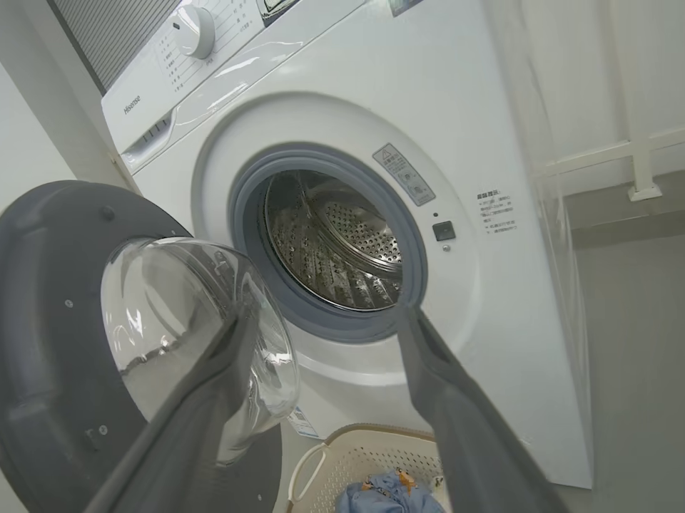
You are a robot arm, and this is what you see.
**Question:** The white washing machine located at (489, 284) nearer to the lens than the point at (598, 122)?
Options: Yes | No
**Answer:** Yes

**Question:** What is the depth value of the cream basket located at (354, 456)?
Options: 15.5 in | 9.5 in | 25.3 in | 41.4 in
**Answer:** 25.3 in

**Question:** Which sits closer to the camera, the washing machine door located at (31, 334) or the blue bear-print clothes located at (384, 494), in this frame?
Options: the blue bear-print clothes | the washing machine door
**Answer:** the washing machine door

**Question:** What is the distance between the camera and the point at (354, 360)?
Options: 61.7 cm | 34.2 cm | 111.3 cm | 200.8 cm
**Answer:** 61.7 cm

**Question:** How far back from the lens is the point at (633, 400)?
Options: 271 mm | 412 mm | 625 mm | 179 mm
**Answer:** 625 mm

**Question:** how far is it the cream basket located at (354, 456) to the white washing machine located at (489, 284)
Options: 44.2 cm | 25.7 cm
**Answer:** 44.2 cm

